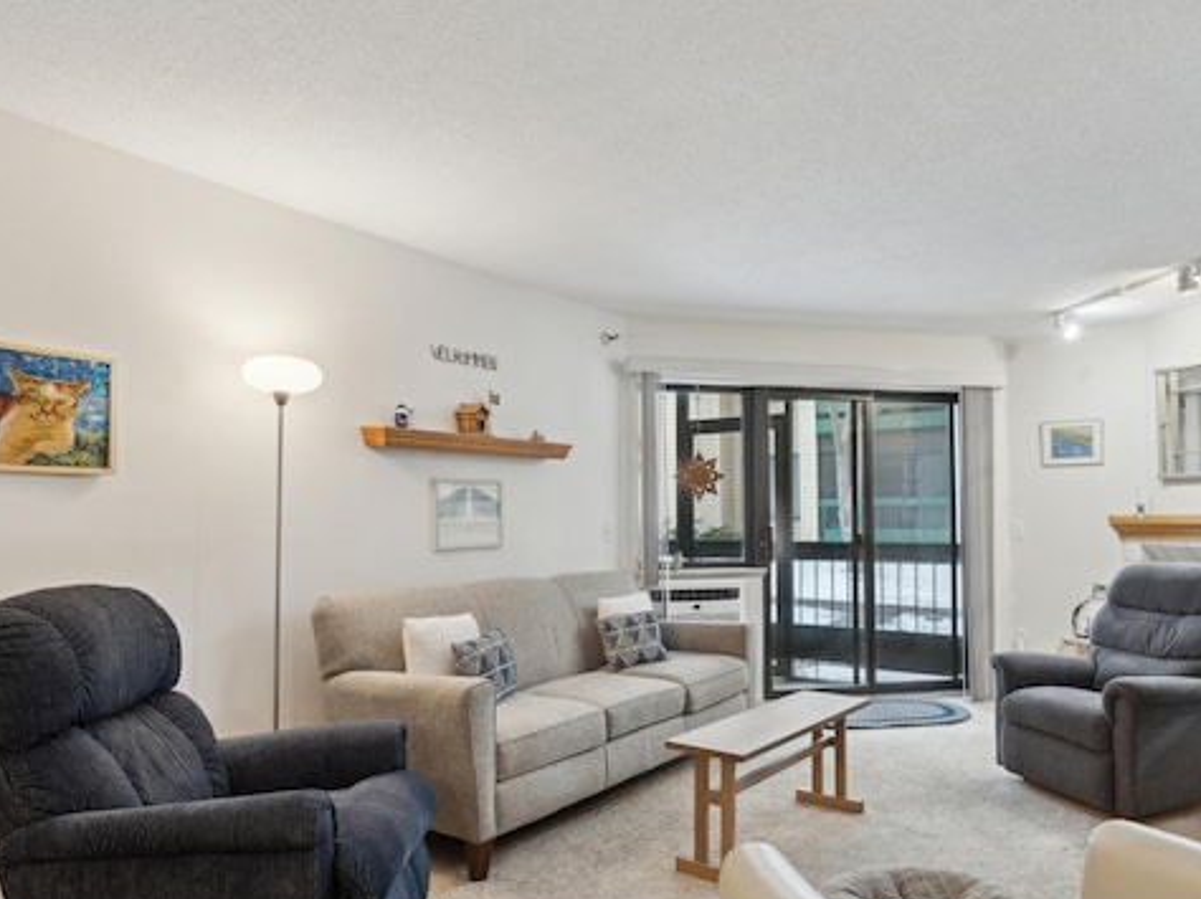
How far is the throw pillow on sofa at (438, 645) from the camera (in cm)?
342.4
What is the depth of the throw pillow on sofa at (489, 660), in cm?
353.9
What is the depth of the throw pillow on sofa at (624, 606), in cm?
447.5
